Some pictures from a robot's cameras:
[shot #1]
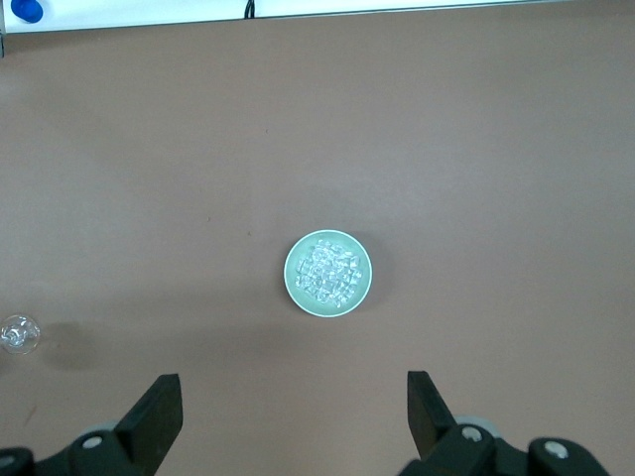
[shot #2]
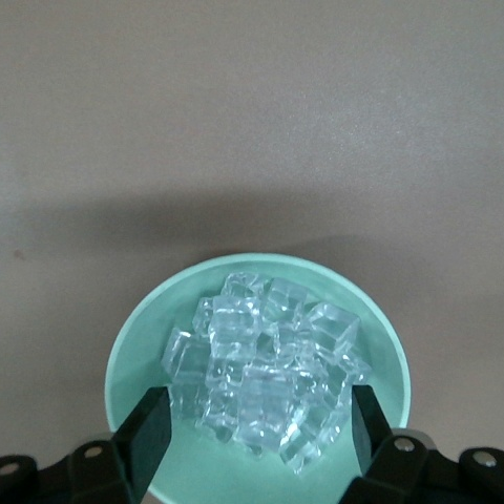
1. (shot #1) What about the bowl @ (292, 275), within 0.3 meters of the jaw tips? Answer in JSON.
{"estimate": false}
